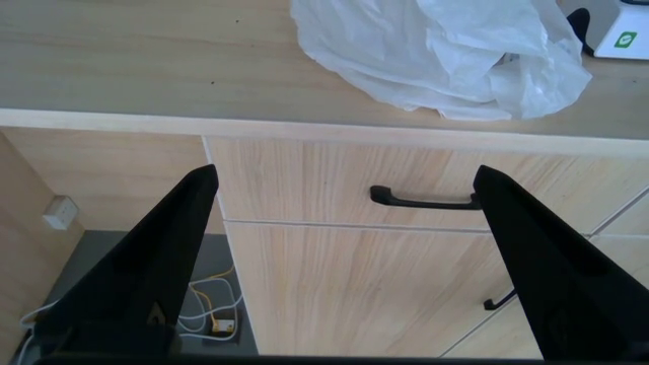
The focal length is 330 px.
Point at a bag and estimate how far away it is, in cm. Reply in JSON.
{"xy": [474, 59], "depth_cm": 23.5}
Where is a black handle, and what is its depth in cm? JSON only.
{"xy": [490, 307], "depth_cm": 56.2}
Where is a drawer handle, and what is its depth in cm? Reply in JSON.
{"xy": [381, 197], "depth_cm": 35.3}
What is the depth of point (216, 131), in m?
0.301
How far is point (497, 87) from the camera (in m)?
0.265
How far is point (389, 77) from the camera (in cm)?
28.9
